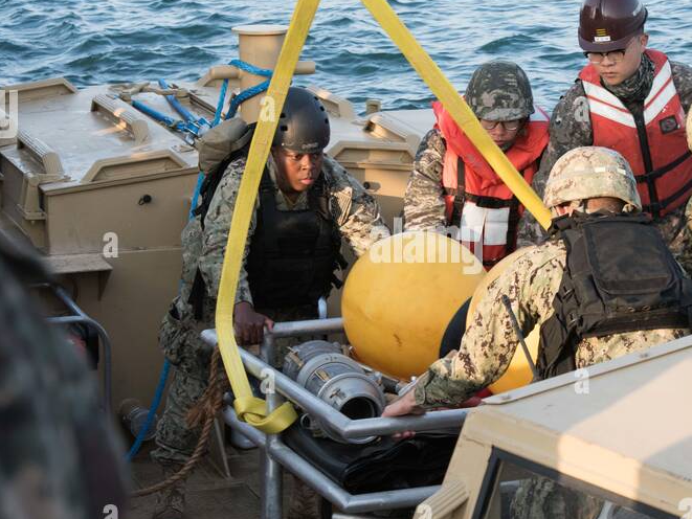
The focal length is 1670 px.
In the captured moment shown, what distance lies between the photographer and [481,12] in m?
19.0

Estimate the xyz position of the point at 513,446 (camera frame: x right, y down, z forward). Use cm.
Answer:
(37, 42, 371)

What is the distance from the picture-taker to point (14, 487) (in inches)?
44.8

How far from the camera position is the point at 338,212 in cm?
691

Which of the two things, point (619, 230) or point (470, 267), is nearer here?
point (619, 230)

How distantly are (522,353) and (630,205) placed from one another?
56 centimetres

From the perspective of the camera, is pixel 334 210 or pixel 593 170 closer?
pixel 593 170

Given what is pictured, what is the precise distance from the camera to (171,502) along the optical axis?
6.89 metres

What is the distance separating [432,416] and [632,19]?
109 inches

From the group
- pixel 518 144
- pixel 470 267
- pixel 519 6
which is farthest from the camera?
pixel 519 6

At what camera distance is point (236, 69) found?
8889mm

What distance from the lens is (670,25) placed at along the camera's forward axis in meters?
18.4

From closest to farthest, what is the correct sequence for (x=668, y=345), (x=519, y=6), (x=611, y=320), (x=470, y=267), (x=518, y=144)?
(x=668, y=345), (x=611, y=320), (x=470, y=267), (x=518, y=144), (x=519, y=6)

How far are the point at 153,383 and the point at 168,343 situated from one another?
91 cm

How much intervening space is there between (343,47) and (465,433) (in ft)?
51.6

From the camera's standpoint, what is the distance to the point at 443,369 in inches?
194

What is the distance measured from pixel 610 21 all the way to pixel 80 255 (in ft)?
8.51

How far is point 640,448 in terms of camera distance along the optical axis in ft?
11.5

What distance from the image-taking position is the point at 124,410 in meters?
7.79

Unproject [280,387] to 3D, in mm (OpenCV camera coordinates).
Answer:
(-204, 399, 5192)

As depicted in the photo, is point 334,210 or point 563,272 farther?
point 334,210

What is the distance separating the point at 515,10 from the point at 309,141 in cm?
1282

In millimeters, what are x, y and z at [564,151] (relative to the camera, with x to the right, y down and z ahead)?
(939, -465, 7139)
